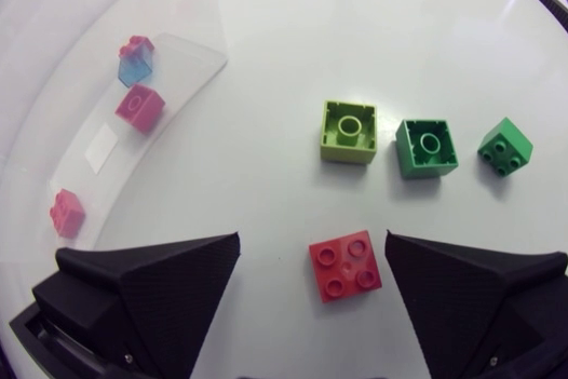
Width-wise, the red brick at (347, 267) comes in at 3.1 cm.
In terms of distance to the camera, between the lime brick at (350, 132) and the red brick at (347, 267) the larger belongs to the lime brick.
